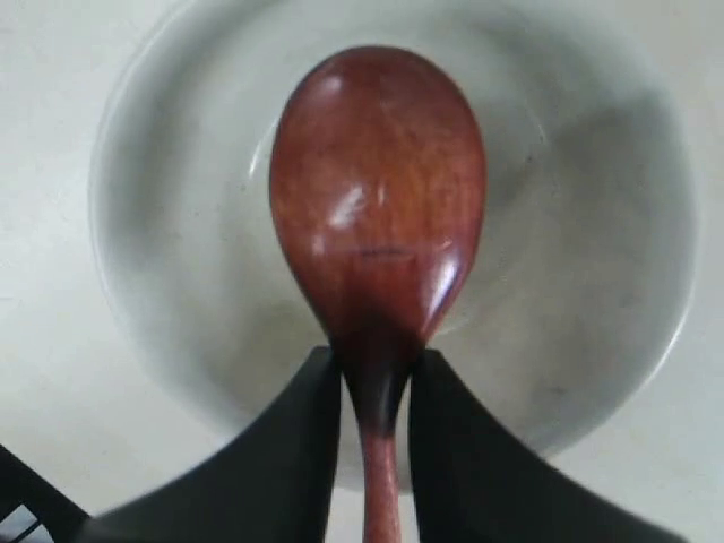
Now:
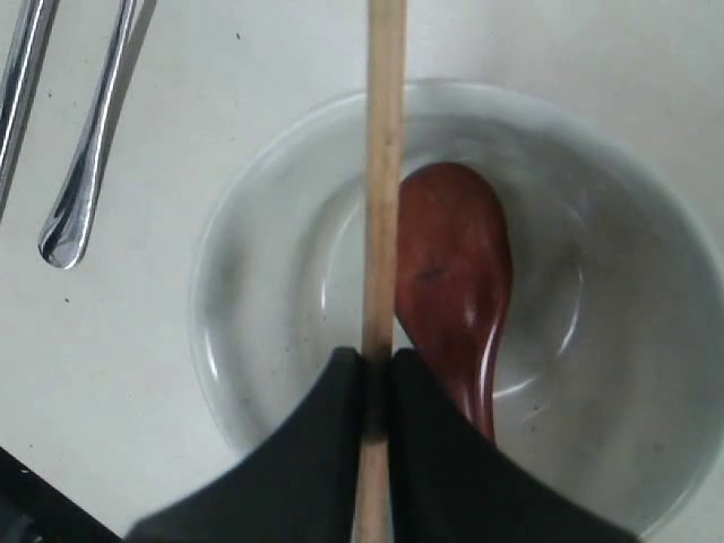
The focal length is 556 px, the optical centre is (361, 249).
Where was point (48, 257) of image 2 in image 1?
out of view
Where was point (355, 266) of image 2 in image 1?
hidden
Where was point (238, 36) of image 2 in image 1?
out of view
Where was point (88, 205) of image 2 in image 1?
out of view
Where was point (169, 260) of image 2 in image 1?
[41, 62]
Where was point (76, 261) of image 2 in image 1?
out of view
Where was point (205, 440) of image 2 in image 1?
[45, 287]
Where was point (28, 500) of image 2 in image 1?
out of view
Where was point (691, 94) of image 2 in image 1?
[683, 60]
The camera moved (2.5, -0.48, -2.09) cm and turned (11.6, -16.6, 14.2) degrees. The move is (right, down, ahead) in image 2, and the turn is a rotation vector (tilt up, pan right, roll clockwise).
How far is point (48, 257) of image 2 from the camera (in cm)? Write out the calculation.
In image 1: out of view, so can't triangulate
Estimated depth ≈ 23.4 cm
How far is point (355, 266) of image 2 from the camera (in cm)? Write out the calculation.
In image 1: hidden, so can't triangulate
Estimated depth ≈ 18.0 cm
